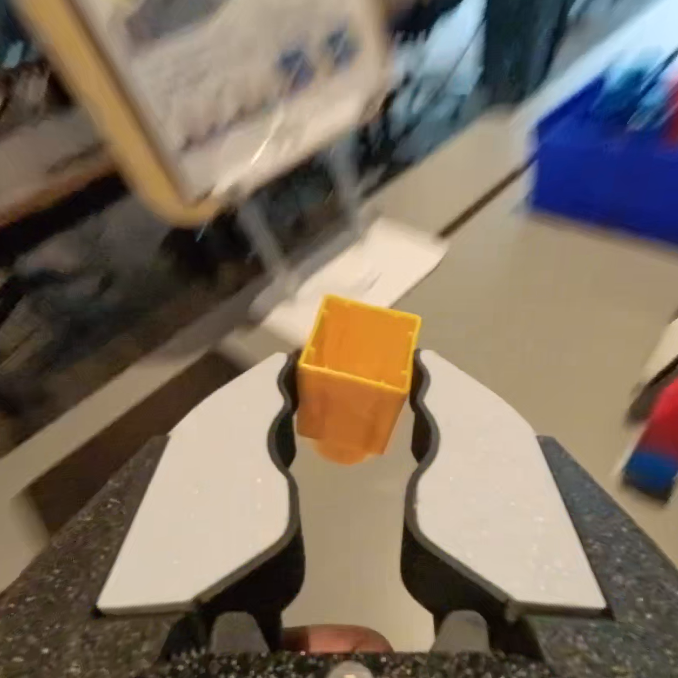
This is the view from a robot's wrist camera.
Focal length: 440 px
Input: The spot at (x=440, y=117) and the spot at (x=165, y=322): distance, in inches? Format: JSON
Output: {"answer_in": 87.4}
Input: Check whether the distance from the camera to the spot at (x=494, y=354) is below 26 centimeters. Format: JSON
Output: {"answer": false}
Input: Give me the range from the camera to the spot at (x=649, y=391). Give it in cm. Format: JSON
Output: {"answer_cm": 37.4}
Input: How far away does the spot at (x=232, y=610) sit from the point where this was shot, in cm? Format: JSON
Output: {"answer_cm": 6.1}
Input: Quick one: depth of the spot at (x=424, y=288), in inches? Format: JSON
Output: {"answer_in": 21.4}
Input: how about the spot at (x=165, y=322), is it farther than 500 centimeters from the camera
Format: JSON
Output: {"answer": false}
